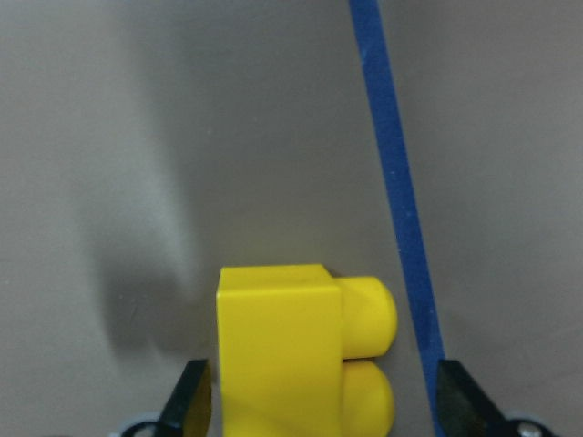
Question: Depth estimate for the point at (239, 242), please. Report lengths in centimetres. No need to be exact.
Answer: about 15 cm

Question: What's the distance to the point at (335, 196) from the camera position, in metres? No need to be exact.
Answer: about 0.15 m

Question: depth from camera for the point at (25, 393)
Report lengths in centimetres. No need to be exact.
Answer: about 15 cm

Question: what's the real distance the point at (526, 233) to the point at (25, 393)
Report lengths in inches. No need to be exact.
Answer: about 8 in

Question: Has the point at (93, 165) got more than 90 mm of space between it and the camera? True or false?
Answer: true

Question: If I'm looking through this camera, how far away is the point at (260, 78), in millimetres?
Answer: about 145 mm

